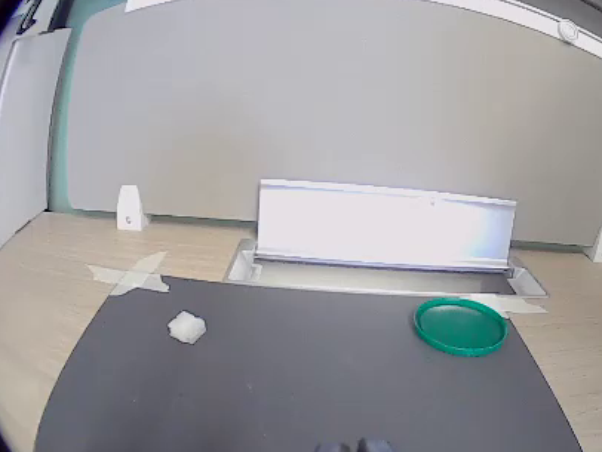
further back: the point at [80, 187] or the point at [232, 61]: the point at [80, 187]
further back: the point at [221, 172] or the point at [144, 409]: the point at [221, 172]
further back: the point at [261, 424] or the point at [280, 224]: the point at [280, 224]
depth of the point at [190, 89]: 46.9 centimeters
